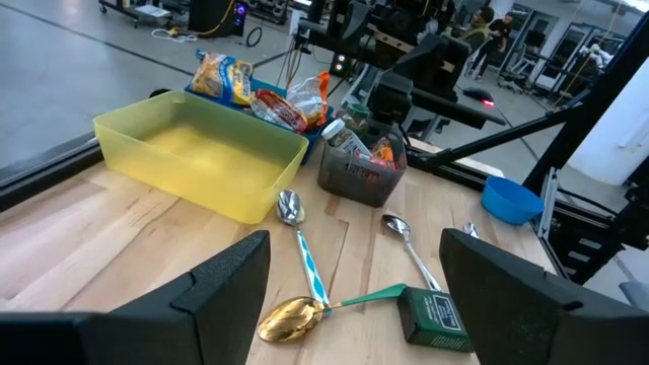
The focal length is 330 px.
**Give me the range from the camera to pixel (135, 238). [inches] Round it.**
14 in

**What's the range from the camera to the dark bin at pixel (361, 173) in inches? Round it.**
21 in

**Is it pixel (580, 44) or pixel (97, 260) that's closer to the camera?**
Pixel (97, 260)

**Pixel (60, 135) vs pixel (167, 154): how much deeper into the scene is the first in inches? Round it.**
55 in

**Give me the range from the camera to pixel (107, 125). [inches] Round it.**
17 in

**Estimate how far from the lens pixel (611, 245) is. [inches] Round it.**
28 in

